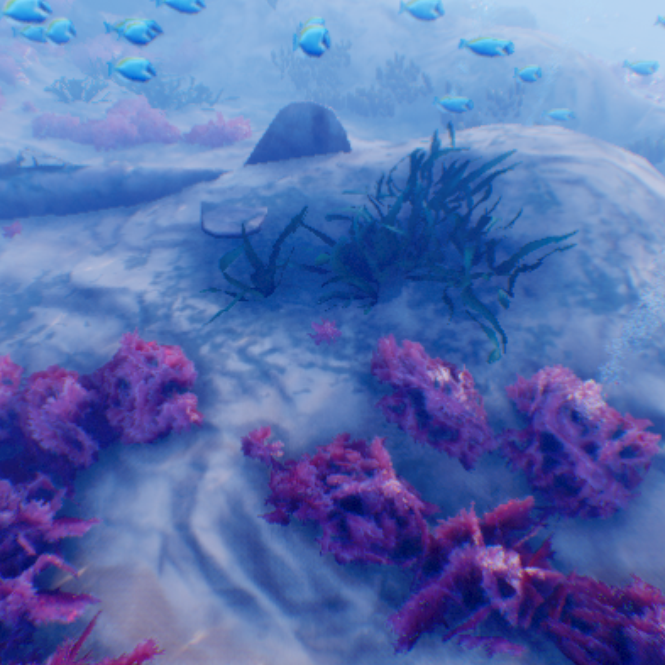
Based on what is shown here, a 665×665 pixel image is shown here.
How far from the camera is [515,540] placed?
15.8ft

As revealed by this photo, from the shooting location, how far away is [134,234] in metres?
8.24

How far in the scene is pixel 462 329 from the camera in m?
6.40

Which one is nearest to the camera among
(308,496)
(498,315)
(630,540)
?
(308,496)

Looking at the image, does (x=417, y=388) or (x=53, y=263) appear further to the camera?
(x=53, y=263)

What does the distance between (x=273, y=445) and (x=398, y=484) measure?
128 cm

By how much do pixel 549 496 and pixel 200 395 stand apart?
346 cm

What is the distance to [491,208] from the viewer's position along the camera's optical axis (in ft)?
22.8

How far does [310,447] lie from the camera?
5418mm

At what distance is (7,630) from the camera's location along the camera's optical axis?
429 cm

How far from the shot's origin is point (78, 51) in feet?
53.1

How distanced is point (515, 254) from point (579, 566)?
3.17 metres

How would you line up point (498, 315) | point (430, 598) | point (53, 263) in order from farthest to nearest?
1. point (53, 263)
2. point (498, 315)
3. point (430, 598)

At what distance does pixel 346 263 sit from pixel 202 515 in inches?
124

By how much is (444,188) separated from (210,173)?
14.7ft

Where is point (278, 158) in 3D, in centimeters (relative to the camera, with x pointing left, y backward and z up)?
(98, -936, 312)

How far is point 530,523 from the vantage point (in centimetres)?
501

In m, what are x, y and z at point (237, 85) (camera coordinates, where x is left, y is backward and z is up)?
(3.25, -17.62, 8.43)

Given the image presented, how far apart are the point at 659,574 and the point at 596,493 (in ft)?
2.33

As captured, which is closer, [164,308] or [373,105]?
[164,308]

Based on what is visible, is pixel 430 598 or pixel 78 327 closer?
pixel 430 598

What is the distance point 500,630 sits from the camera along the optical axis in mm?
4399

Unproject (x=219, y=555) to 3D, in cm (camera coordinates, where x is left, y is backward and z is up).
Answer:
(96, -460, -184)
